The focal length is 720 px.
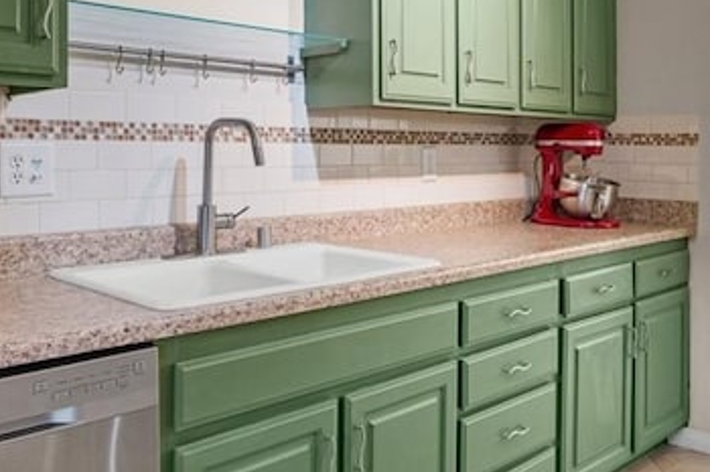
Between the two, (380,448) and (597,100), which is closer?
(380,448)

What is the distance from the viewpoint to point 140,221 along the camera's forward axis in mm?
1928

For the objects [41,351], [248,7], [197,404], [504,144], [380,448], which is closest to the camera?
[41,351]

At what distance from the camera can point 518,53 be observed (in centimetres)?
260

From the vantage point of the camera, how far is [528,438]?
2.21 m

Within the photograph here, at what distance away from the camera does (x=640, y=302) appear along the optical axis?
8.76ft

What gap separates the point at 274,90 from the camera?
7.25 feet

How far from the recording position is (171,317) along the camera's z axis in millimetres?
1344

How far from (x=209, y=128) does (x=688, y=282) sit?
207 centimetres

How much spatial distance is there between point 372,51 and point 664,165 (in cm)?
154

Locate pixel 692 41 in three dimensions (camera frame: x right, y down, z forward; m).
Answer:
(1.35, -0.78, 2.84)

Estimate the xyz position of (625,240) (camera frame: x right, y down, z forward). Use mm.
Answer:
(939, 9, 2527)

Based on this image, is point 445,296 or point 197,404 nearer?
point 197,404

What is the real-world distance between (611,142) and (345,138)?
1.36 metres

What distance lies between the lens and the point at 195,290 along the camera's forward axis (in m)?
1.94

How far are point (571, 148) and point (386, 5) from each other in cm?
115

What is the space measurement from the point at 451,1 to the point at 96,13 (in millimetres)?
1152

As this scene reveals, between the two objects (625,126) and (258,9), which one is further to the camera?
(625,126)

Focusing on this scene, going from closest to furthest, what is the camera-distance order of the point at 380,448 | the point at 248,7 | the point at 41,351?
the point at 41,351 → the point at 380,448 → the point at 248,7

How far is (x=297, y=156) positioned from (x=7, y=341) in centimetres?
126

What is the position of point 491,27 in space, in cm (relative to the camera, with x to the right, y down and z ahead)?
(48, -74, 249)

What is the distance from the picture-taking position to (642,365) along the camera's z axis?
270 cm

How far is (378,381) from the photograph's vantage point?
174 centimetres
